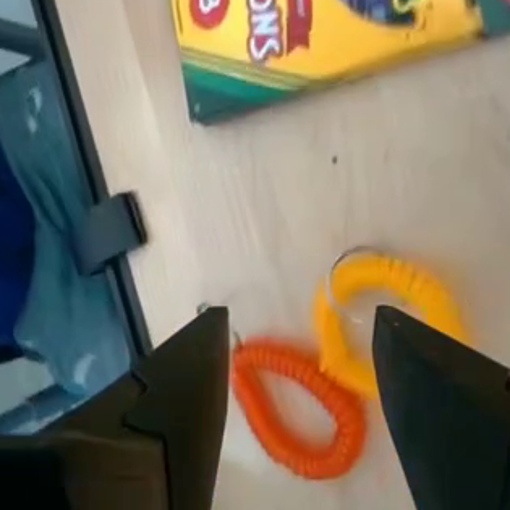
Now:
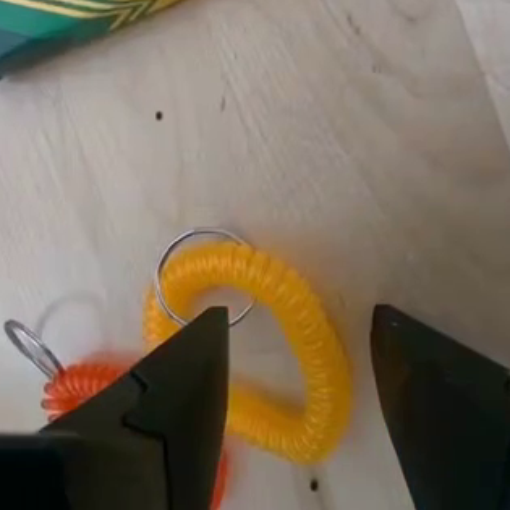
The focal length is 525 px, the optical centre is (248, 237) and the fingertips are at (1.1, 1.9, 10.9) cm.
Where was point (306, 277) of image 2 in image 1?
[444, 284]
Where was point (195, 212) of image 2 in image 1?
[357, 232]
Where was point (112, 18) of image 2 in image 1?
[307, 90]
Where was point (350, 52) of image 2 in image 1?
[491, 125]
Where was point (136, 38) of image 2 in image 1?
[324, 102]
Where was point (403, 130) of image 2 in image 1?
out of view
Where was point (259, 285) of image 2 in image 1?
[408, 289]
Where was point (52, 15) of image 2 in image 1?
[263, 86]
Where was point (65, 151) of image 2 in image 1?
[255, 180]
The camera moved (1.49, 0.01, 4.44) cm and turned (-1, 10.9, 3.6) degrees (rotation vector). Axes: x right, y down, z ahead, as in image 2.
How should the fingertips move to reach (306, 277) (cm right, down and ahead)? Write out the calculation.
Same point in image 1: (444, 284)
Lens distortion: small
Without the rotation = (444, 284) rotated by (1, -10.9, -3.6) degrees = (339, 264)
Disparity in x = 339 − 306 = 33 px
Pixels from centre = 339 − 248 = 91 px
Depth = (focal length × move right − pixels from centre × move ahead) ÷ disparity = (525 × 1.49 − 91 × 4.44) ÷ 33 = (782.25 − 404.04) ÷ 33 = 378.21 ÷ 33 = 11.5 cm
Right of the camera = (x − centre x) × depth ÷ focal length = (306 − 248) × 11.5 ÷ 525 = 1.3 cm
Down from the camera = (y − centre y) × depth ÷ focal length = (277 − 237) × 11.5 ÷ 525 = 0.9 cm
Offset = (right, down, depth) − fingertips = (1.3, 0.9, 11.5) − (1.1, 1.9, 10.9) = (0.2, -1.0, 0.6) cm
If I closed now, would that point be between the fingertips? maybe
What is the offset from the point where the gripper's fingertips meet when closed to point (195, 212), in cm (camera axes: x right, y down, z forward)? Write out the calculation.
Same point in image 1: (357, 232)
Lens distortion: small
Without the rotation = (357, 232) rotated by (1, -10.9, -3.6) degrees = (255, 219)
Disparity in x = 255 − 195 = 60 px
Pixels from centre = 255 − 248 = 7 px
Depth = (focal length × move right − pixels from centre × move ahead) ÷ disparity = (525 × 1.49 − 7 × 4.44) ÷ 60 = (782.25 − 31.08) ÷ 60 = 751.17 ÷ 60 = 12.5 cm
Right of the camera = (x − centre x) × depth ÷ focal length = (195 − 248) × 12.5 ÷ 525 = -1.3 cm
Down from the camera = (y − centre y) × depth ÷ focal length = (212 − 237) × 12.5 ÷ 525 = -0.6 cm
Offset = (right, down, depth) − fingertips = (-1.3, -0.6, 12.5) − (1.1, 1.9, 10.9) = (-2.4, -2.5, 1.6) cm
If I closed now, would that point be between the fingertips? no
